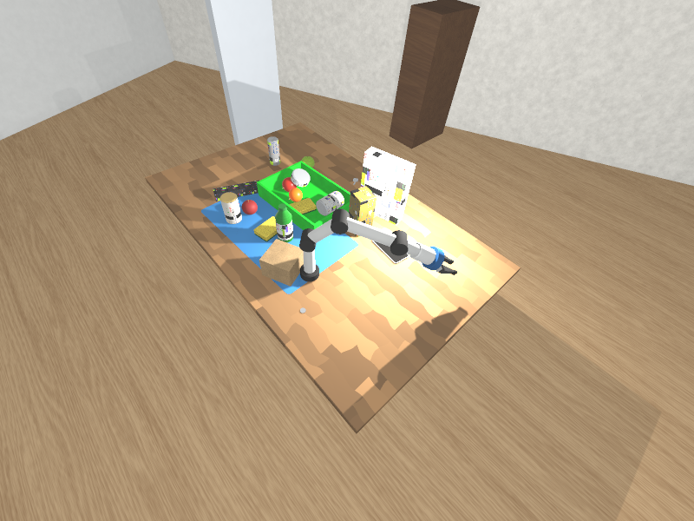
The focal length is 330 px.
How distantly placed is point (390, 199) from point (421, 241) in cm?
22.0

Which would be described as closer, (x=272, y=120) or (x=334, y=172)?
(x=334, y=172)

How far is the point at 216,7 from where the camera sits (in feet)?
6.388

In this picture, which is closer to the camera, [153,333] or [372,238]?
[372,238]

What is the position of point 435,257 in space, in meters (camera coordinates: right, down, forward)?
(0.286, -0.010, 1.083)

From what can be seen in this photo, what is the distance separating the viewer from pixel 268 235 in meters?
1.341

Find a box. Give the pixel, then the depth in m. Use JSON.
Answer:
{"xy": [362, 206], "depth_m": 1.280}

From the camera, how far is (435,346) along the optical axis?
1.098m

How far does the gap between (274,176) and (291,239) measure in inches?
14.05

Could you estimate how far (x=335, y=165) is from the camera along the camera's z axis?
1.737 m

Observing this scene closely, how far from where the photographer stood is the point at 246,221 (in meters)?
1.423

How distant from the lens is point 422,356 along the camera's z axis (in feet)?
3.516

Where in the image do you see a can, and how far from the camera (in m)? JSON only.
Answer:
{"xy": [231, 207], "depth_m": 1.340}

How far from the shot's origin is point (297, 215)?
137.4cm

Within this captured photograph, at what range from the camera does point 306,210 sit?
1462mm

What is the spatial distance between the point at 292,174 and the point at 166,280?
1.304 metres

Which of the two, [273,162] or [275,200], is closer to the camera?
[275,200]

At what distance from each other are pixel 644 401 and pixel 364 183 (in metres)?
2.007

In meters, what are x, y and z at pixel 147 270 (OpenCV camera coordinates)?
(-1.354, 0.068, 2.260)
